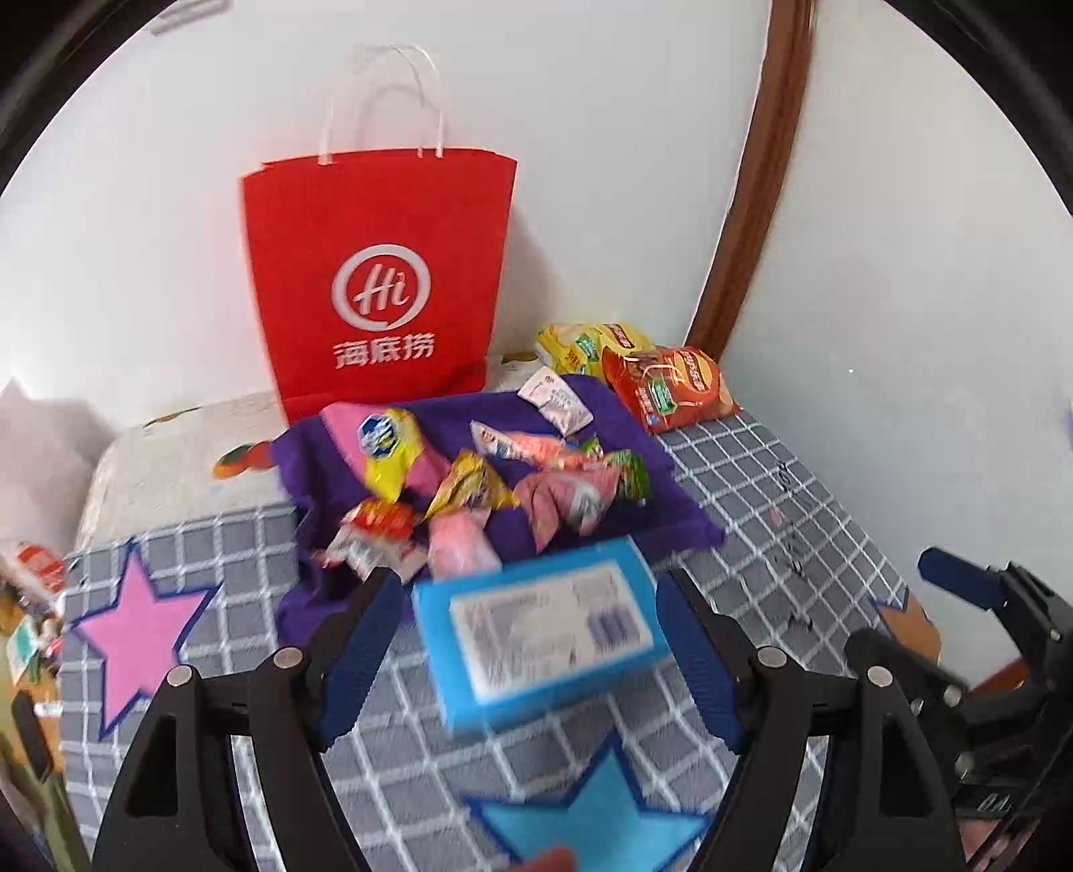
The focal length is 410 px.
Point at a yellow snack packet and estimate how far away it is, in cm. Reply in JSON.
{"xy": [471, 485], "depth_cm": 31.5}
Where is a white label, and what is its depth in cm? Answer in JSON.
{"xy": [534, 634], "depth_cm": 22.7}
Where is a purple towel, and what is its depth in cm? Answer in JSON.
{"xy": [322, 485], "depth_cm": 33.4}
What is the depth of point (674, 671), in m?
0.270
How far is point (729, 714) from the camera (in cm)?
6.2
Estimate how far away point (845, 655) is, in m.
0.274
